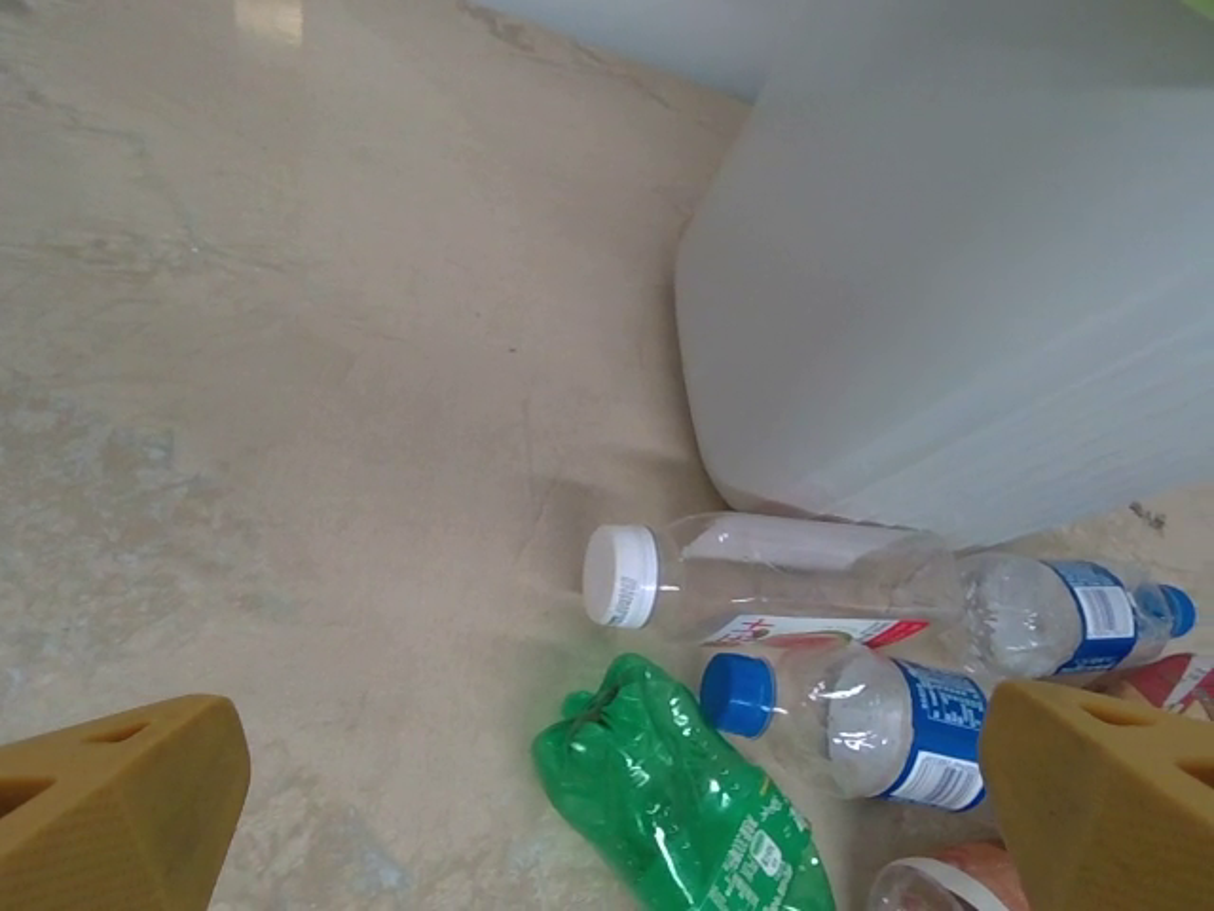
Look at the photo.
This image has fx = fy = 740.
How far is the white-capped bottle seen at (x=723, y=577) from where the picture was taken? ~11.1 inches.
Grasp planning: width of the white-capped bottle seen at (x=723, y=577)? ~2.0 inches.
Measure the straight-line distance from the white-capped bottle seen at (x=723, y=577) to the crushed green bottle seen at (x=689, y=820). ~3.4 inches.
